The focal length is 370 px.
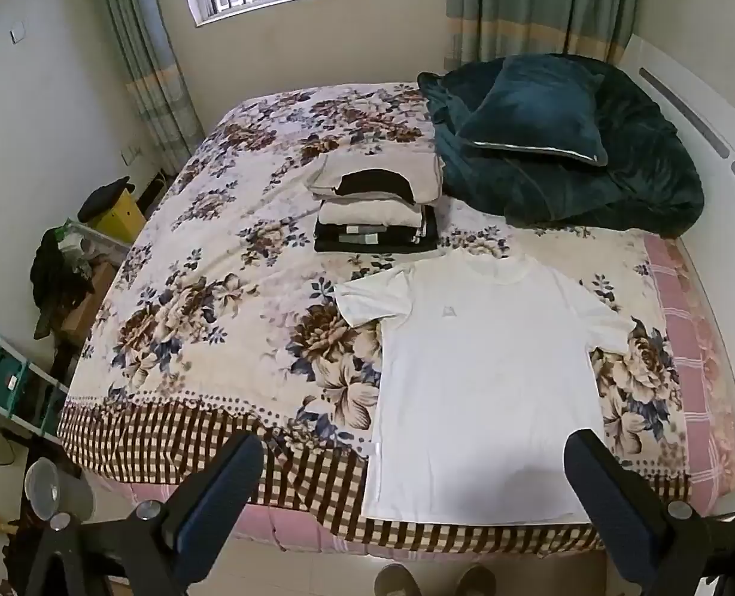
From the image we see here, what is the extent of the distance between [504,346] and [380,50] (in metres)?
1.873

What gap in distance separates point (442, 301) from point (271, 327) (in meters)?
0.453

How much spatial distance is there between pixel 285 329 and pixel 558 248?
2.699 feet

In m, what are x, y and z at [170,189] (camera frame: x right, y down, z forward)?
(-0.940, -0.520, 1.514)

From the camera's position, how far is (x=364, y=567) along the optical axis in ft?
3.301

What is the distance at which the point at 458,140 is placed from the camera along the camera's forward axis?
111.6 centimetres

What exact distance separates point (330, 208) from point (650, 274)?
39.77 inches

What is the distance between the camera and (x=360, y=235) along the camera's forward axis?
1.032 meters

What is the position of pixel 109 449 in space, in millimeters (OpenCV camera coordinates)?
(-737, 396, 773)

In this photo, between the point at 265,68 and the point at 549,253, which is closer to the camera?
the point at 549,253

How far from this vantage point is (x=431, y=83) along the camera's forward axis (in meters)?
1.484

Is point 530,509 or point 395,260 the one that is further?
point 395,260

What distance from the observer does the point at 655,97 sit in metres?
1.093

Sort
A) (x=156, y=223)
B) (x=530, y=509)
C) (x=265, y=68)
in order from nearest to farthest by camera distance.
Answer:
1. (x=530, y=509)
2. (x=156, y=223)
3. (x=265, y=68)

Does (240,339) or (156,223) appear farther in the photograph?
(156,223)

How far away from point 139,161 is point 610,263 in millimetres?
2967

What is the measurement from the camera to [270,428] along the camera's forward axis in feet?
2.583

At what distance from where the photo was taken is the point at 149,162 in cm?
237.0

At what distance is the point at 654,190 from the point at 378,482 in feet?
3.952

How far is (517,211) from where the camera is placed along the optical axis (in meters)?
1.023

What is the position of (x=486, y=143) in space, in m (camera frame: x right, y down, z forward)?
(0.353, -0.485, 1.025)

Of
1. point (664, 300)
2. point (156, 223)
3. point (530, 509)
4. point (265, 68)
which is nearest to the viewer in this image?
point (530, 509)

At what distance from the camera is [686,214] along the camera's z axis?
35.94 inches
